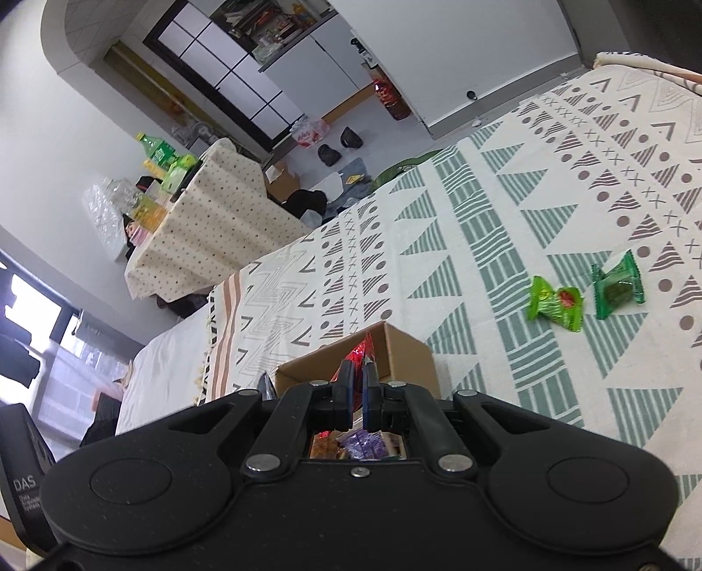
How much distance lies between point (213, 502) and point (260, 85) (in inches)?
128.30

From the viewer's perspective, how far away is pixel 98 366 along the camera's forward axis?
1.983 m

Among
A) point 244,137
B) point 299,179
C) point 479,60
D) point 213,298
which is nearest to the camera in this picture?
point 213,298

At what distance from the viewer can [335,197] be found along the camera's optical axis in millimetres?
1650

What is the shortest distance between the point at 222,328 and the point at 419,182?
54.3 centimetres

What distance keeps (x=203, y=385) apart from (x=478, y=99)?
4.912ft

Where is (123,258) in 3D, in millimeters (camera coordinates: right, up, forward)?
(-1253, 160, 1403)

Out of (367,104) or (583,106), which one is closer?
(583,106)

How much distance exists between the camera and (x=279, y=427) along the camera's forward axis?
7.1 centimetres

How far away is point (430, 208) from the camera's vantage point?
490mm

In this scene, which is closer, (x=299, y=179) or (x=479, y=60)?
(x=479, y=60)

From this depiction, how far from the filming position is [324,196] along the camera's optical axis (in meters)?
1.675

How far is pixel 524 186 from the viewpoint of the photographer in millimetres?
384

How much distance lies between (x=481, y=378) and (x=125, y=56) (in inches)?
143.66

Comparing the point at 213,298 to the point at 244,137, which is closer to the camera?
the point at 213,298

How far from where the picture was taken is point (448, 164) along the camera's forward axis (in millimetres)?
512

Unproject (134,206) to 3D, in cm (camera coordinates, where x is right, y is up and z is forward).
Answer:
(-61.4, 22.4, 71.8)

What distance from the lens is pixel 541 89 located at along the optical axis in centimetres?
110.3

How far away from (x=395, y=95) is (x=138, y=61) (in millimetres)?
2595

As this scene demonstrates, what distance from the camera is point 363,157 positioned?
68.13 inches

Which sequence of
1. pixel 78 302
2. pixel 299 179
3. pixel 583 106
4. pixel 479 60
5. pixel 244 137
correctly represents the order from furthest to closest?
pixel 244 137 > pixel 299 179 > pixel 78 302 > pixel 479 60 > pixel 583 106

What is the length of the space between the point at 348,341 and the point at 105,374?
2.770 m

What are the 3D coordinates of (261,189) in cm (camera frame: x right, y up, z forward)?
(-31.1, 31.5, 97.9)
